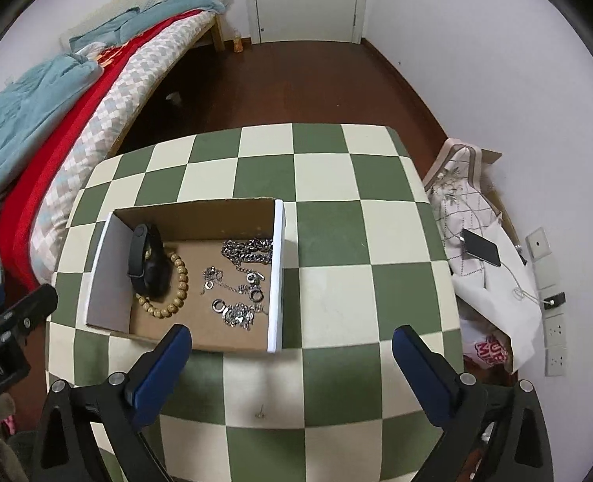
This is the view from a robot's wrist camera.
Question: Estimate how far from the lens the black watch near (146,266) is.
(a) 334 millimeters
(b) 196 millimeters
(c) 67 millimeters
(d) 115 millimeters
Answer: b

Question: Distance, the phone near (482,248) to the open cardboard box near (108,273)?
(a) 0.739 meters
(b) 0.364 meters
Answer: a

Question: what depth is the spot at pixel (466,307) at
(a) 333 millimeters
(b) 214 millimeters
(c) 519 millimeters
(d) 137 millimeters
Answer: c

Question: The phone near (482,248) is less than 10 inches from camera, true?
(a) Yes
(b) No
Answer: b

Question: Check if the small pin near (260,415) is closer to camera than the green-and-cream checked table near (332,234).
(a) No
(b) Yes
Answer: b

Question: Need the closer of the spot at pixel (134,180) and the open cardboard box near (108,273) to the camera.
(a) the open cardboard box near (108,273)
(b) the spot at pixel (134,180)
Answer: a

